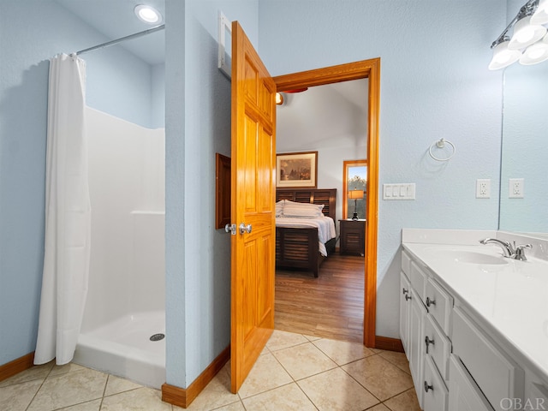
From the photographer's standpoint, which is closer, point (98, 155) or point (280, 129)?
point (98, 155)

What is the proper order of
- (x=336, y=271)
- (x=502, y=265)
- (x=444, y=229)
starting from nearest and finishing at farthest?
(x=502, y=265) → (x=444, y=229) → (x=336, y=271)

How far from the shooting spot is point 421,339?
1145 mm

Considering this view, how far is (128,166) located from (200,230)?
1.25 meters

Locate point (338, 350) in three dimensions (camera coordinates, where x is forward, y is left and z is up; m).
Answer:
(1.74, -0.47, -1.06)

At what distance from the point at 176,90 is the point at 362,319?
2332 millimetres

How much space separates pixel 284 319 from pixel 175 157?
1.76 meters

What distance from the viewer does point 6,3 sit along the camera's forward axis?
1408mm

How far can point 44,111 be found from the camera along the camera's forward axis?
157cm

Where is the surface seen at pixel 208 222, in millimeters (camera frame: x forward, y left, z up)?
(1399, 385, -98)

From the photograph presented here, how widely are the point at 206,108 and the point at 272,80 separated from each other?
800 millimetres

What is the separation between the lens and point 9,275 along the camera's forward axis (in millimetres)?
1427

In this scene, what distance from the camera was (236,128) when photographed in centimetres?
125

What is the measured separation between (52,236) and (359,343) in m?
2.26

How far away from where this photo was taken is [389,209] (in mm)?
1756

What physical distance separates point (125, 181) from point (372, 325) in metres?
2.32

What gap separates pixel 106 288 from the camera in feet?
6.34

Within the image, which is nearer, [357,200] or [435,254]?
[435,254]

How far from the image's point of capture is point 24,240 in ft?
4.88

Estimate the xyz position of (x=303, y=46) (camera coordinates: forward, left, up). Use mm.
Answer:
(1915, -238, 1279)

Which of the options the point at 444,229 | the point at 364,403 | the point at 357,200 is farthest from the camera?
the point at 357,200

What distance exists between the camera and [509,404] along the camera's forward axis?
0.48 meters

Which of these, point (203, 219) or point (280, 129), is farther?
point (280, 129)
